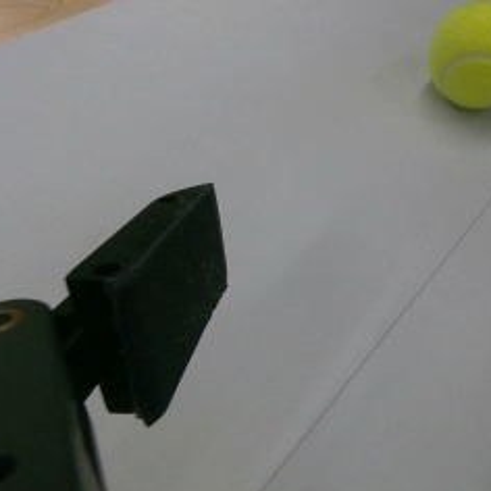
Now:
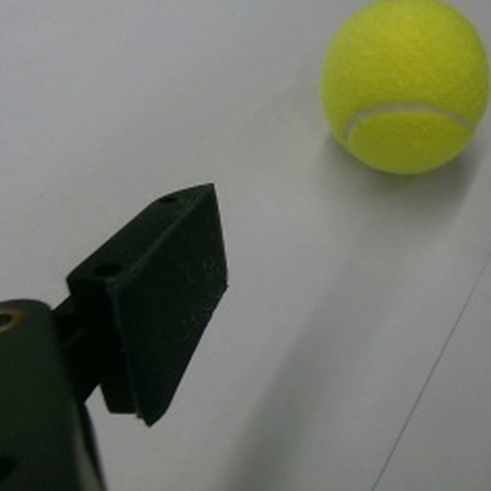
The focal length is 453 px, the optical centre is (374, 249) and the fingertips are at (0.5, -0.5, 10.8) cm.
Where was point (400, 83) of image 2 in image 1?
[481, 42]
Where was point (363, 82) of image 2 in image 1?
[459, 40]
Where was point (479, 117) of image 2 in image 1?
out of view
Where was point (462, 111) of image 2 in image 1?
out of view
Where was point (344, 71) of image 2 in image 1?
[448, 35]
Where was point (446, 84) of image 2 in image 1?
out of view
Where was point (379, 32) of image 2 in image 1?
[472, 15]
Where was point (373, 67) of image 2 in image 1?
[466, 32]
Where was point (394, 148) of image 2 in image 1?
[470, 83]
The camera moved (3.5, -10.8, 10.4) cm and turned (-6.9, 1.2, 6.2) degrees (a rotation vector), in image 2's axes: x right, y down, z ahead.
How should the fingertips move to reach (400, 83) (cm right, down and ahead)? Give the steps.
In image 1: (481, 42)
Lens distortion: small
Without the rotation = (481, 42) rotated by (6.9, -1.2, -6.2) degrees = (450, -38)
Disparity in y = -38 - 83 = -121 px
Pixels from centre = -38 - 249 = -287 px
Depth = (focal length × move down - pixels from centre × move ahead) / disparity = (453 × (-10.8) - (-287) × 10.4) / (-121) = (-4892.4 - (-2984.8)) / (-121) = -1907.6 / (-121) = 15.8 cm
Right of the camera = (x - centre x) × depth / focal length = (400 - 374) × 15.8 / 453 = 0.9 cm
Down from the camera = (y - centre y) × depth / focal length = (83 - 249) × 15.8 / 453 = -5.8 cm
From the fingertips = (right, down, depth) - fingertips = (0.9, -5.8, 15.8) - (0.5, -0.5, 10.8) = (0.4, -5.3, 5.0) cm
If I closed now, would that point be between the fingertips? no
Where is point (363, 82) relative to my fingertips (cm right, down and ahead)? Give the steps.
In image 1: (459, 40)
Lens distortion: small
Without the rotation = (459, 40) rotated by (6.9, -1.2, -6.2) degrees = (427, -38)
Disparity in y = -38 - 82 = -120 px
Pixels from centre = -38 - 249 = -287 px
Depth = (focal length × move down - pixels from centre × move ahead) / disparity = (453 × (-10.8) - (-287) × 10.4) / (-120) = (-4892.4 - (-2984.8)) / (-120) = -1907.6 / (-120) = 15.9 cm
Right of the camera = (x - centre x) × depth / focal length = (363 - 374) × 15.9 / 453 = -0.4 cm
Down from the camera = (y - centre y) × depth / focal length = (82 - 249) × 15.9 / 453 = -5.9 cm
From the fingertips = (right, down, depth) - fingertips = (-0.4, -5.9, 15.9) - (0.5, -0.5, 10.8) = (-0.9, -5.4, 5.1) cm
If I closed now, would that point be between the fingertips? no
